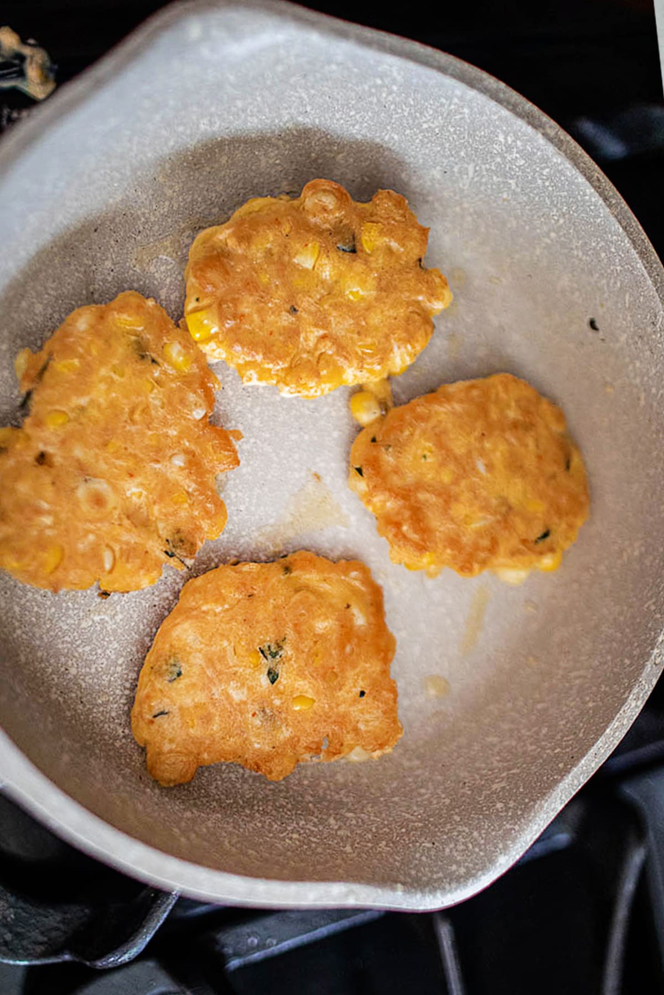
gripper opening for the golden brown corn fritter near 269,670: 82 millimetres
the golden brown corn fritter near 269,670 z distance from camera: 324 millimetres
